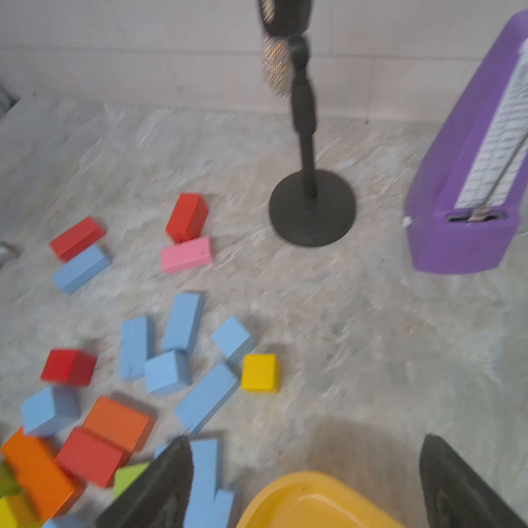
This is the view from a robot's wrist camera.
**From the jaws, how far left or right is the blue block seen at (89, 262) in centimetres? Return JSON. Count right as positive.**
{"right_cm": -28.4}

**Which side would I find the blue brick seen at (51, 409) on relative to my fingers, left or right? Return JSON.**
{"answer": "left"}

**Project the fingertip-to-blue brick seen at (51, 409) vector onto the approach axis: how long is it in centimetres? Return JSON.**
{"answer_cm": 13.7}

**Teleop question: on the wrist feed, do I drive up or down to aim at the yellow tray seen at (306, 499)? Return JSON.**
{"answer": "down"}

**What's the range from the camera to the yellow tray in centimetres? Return JSON.**
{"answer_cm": 24.8}

